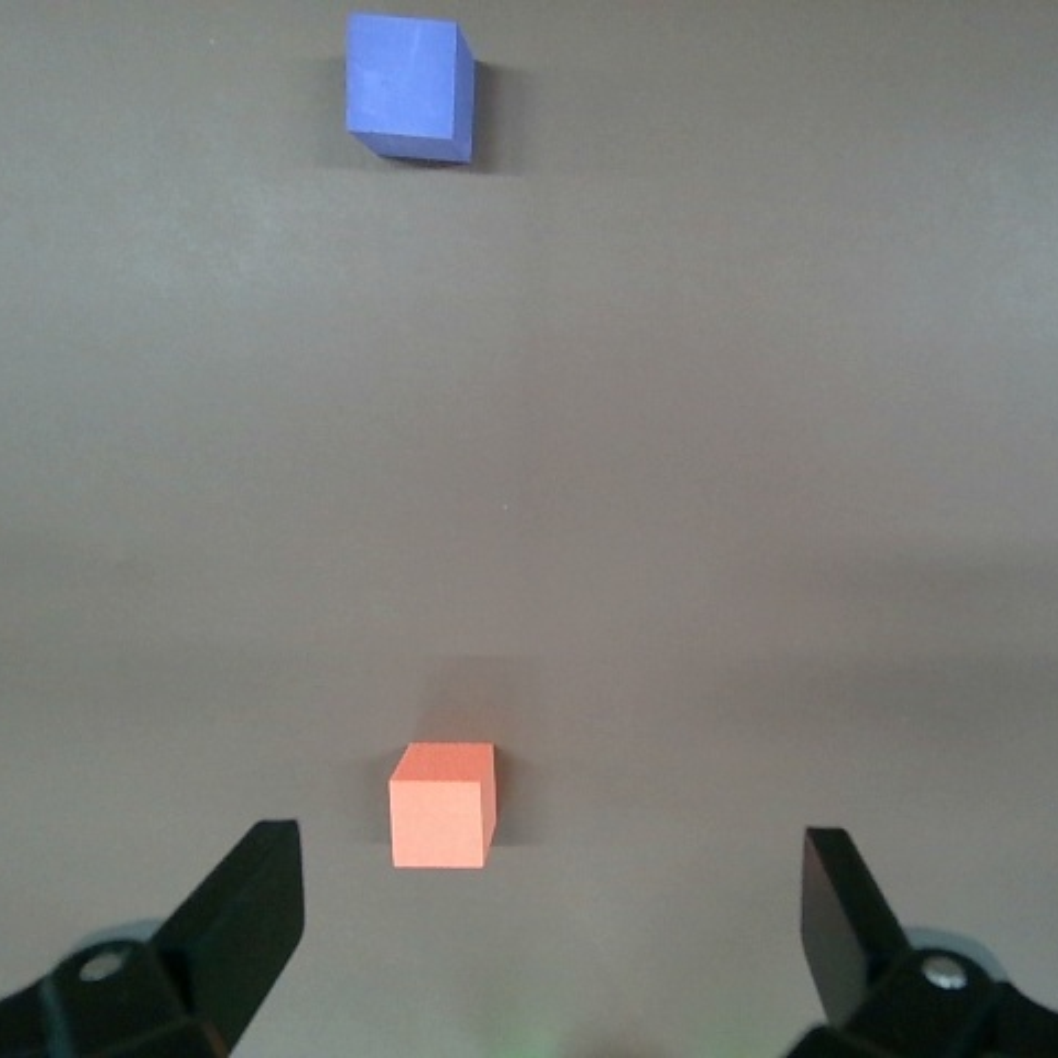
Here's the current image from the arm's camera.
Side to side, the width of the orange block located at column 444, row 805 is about 2.8 in.
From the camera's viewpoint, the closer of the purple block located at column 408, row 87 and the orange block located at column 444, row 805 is the purple block.
